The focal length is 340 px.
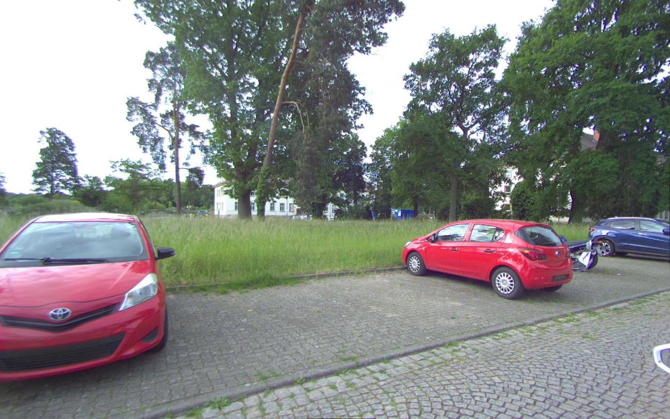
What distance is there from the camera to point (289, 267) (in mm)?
8239

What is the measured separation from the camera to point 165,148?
143 feet

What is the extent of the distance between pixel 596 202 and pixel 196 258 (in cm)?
5401

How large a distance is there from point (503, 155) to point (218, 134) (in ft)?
75.0

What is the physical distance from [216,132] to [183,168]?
733 inches

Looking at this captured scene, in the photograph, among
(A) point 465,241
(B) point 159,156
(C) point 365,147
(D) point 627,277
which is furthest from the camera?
(C) point 365,147

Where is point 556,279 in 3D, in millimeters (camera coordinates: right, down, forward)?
(4249, 1265, 6675)

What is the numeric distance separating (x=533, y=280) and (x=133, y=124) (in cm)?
4601

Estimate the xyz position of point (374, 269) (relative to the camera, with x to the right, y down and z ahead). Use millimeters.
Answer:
(975, 1445, 9087)

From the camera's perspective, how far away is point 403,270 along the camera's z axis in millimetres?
8953

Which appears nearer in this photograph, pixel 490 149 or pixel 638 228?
pixel 638 228

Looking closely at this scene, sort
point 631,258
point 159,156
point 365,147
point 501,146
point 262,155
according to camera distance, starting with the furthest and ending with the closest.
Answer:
point 365,147 > point 159,156 > point 262,155 > point 501,146 > point 631,258

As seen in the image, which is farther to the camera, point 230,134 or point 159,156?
point 159,156

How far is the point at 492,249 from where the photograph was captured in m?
6.90

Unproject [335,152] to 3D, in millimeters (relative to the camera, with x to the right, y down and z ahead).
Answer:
(-337, -9191, 54983)

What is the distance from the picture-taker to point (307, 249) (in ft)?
31.0

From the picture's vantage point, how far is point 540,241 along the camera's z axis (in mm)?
6682

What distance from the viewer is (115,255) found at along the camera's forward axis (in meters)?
3.79

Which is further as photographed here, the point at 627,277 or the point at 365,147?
the point at 365,147

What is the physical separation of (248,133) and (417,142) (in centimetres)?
1748

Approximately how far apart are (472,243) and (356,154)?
164 ft

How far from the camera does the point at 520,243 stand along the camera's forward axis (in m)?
6.57

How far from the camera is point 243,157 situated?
1102 inches
